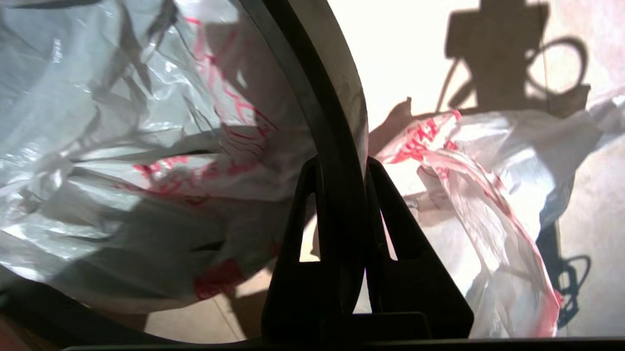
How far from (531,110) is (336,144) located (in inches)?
18.82

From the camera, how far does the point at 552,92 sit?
460 mm

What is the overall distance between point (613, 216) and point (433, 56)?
43.6cm

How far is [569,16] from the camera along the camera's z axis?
1.399 ft

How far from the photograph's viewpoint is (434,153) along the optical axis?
0.343 m

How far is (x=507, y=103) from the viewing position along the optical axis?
0.462 m

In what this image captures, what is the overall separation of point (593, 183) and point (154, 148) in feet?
2.118

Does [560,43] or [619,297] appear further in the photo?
[619,297]

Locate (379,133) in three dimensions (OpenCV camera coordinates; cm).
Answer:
(9.7, -6.5, 46.0)

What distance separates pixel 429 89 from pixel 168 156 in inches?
14.55

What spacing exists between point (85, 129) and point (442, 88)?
0.424 meters

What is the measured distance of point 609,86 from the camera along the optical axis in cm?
46.3

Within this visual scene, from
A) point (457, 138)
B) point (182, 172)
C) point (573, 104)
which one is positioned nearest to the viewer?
point (182, 172)

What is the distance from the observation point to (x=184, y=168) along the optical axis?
0.700 feet

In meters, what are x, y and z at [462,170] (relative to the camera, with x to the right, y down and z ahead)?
(0.149, -0.007, 0.313)

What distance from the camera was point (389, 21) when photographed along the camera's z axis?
41.5 centimetres

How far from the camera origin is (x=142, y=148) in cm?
21.5

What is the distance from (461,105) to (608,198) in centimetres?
32.3

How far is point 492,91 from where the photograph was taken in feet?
1.491

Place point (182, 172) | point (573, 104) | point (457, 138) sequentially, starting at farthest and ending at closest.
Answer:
point (573, 104) > point (457, 138) > point (182, 172)

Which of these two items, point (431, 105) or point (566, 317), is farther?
point (566, 317)

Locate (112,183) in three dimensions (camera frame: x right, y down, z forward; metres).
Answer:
(-0.133, 0.003, 0.209)

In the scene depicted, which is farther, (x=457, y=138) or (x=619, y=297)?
(x=619, y=297)
